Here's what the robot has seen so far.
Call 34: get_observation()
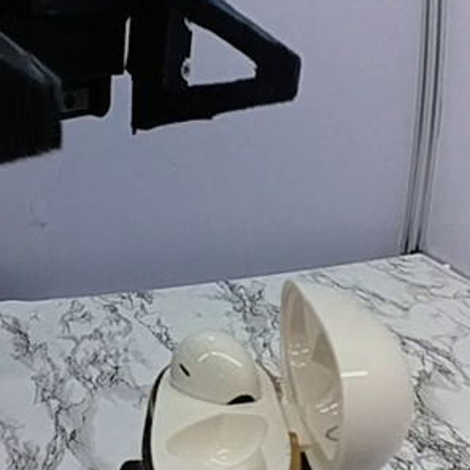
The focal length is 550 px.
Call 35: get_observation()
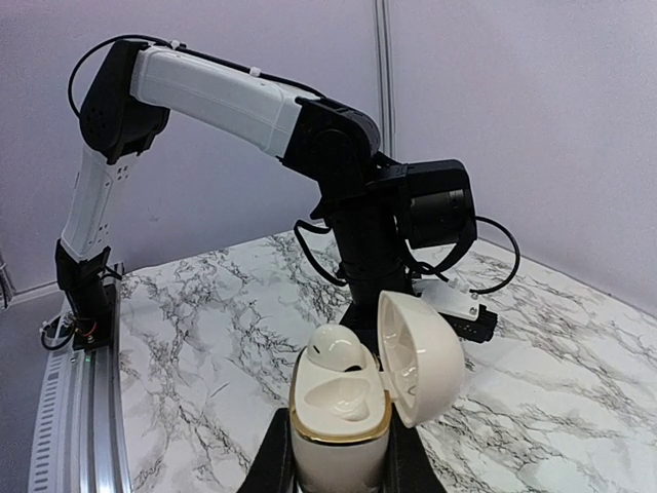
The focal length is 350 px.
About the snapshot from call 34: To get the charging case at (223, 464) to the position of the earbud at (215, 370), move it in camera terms 0 millimeters to the left, 8 millimeters up and 19 millimeters forward.
